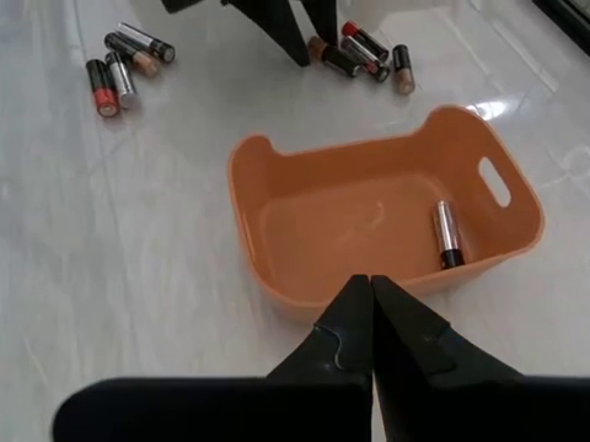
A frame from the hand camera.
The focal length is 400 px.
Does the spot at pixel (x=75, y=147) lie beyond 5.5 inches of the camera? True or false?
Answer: True
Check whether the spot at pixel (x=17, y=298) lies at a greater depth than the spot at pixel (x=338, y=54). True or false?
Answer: False
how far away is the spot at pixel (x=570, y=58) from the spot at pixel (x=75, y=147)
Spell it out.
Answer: Seventeen inches
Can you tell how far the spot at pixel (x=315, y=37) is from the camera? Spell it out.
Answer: Fourteen inches
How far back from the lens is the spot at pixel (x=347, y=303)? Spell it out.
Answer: Three inches
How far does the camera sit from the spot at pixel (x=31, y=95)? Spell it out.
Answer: Twelve inches
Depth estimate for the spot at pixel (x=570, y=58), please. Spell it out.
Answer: Fourteen inches
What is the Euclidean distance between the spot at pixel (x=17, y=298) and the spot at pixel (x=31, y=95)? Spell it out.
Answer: Six inches
